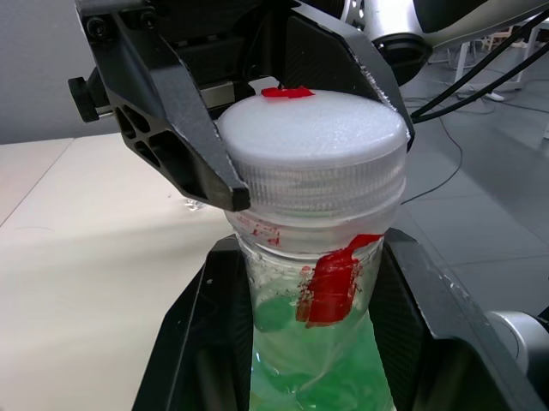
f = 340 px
farther from lens, pixel x=273, y=283 or pixel x=70, y=155 - pixel x=70, y=155
3D dist pixel x=273, y=283 to pixel x=413, y=279 - 2.7 centimetres
camera range to pixel x=183, y=205 - 39.7 centimetres
